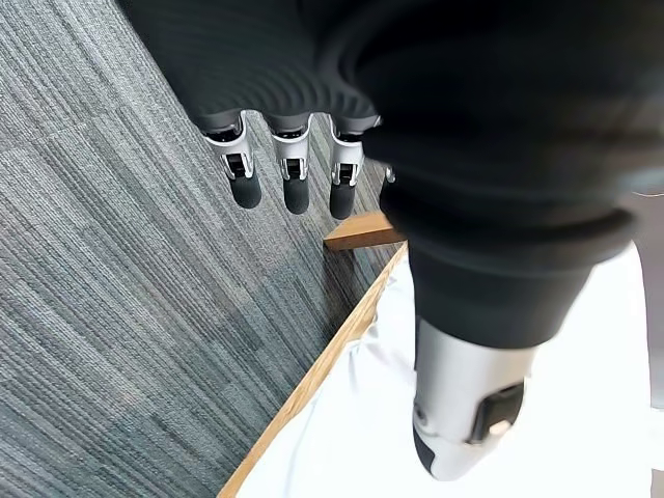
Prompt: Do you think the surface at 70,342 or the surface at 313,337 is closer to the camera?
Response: The surface at 70,342.

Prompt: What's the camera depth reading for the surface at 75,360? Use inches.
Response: ~16.7 inches.

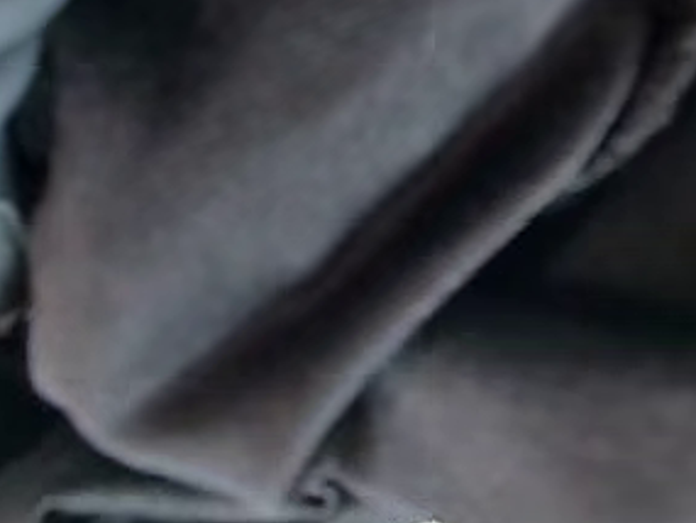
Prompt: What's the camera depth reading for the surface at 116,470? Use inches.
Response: ~3.3 inches.

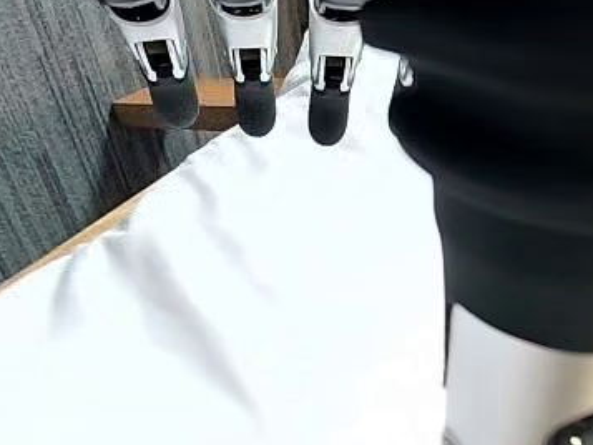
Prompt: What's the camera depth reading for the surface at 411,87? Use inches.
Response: ~2.5 inches.

